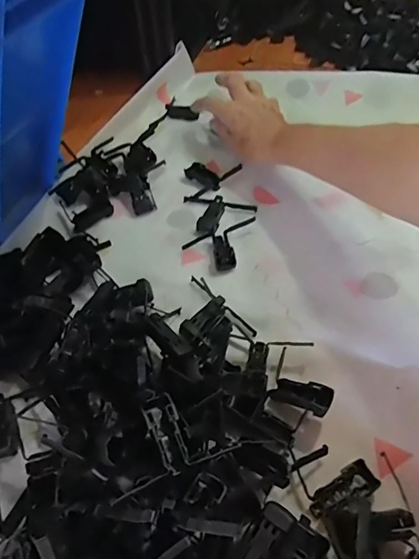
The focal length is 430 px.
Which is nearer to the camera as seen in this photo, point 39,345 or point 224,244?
point 39,345

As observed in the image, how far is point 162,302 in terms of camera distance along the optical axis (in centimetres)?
41.3

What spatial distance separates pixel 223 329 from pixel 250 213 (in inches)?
6.13

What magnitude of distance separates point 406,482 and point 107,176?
0.435 m

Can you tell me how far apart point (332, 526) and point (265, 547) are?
52mm

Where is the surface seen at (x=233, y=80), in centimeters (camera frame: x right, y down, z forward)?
(2.9, -24.2, 52.9)

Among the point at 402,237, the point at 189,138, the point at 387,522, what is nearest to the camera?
the point at 387,522

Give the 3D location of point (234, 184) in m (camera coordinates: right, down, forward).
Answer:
(0.030, -0.113, 0.519)

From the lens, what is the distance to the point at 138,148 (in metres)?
0.551

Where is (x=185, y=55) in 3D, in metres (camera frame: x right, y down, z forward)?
(-0.035, -0.330, 0.641)

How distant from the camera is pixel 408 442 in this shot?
12.42 inches

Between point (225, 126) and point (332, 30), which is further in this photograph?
point (332, 30)

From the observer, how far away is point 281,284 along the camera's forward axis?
0.422 meters

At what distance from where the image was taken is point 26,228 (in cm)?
48.0

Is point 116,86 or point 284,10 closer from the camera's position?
point 116,86

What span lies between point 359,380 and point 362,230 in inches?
6.39

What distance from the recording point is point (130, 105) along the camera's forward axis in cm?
60.0

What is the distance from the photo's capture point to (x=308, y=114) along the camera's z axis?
621 millimetres

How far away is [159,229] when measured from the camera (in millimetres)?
479

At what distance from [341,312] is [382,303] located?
36 millimetres

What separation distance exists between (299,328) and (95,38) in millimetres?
518

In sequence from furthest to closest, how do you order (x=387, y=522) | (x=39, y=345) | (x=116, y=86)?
(x=116, y=86) → (x=39, y=345) → (x=387, y=522)

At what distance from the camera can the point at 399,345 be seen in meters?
0.363
